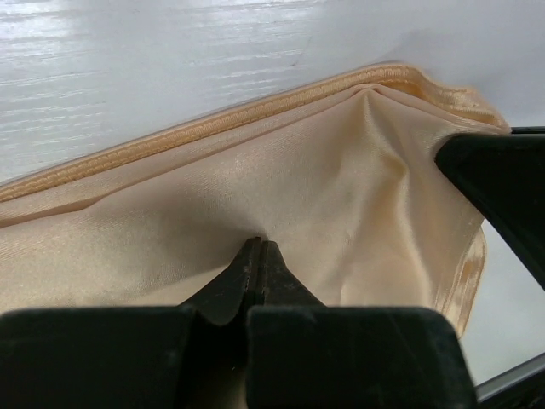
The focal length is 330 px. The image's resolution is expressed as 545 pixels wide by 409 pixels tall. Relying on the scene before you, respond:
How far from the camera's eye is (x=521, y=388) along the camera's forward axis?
0.389 m

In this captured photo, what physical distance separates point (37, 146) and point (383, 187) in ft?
0.433

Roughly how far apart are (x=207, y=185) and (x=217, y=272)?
0.142 ft

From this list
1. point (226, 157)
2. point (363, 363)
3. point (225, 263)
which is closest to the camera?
point (363, 363)

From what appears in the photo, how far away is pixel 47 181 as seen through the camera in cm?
10.8

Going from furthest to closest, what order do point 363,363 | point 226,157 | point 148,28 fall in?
1. point 226,157
2. point 148,28
3. point 363,363

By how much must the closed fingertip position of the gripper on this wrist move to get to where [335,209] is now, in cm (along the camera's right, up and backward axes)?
(3.4, 1.6, -0.5)

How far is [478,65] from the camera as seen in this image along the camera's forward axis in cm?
15.1

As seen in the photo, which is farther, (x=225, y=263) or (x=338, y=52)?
(x=225, y=263)

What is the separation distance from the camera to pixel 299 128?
129 millimetres

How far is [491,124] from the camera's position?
11.3 centimetres

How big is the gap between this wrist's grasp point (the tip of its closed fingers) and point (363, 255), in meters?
0.057

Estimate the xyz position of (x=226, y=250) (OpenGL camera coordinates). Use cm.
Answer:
(-2.1, -1.8, -14.4)

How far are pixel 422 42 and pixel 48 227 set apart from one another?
15.8 cm

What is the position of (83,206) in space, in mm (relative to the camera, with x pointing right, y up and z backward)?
(-66, 1, -115)

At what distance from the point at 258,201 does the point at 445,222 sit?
0.078 metres

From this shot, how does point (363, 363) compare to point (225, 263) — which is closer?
point (363, 363)

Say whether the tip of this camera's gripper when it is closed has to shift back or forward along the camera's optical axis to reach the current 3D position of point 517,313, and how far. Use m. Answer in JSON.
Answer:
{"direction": "forward", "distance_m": 0.148}

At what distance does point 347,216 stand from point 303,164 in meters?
0.039

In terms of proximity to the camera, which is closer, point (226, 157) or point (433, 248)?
point (226, 157)

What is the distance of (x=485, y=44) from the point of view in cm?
14.7

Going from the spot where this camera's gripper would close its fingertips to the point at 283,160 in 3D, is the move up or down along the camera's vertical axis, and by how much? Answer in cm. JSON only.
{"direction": "up", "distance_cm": 3.5}

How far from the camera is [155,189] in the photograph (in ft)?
0.388

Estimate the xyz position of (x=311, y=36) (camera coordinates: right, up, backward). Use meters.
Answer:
(0.013, 0.062, -0.118)

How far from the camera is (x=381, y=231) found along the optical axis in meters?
0.162

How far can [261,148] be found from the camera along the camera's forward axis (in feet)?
0.416

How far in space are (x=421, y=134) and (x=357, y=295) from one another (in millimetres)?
99
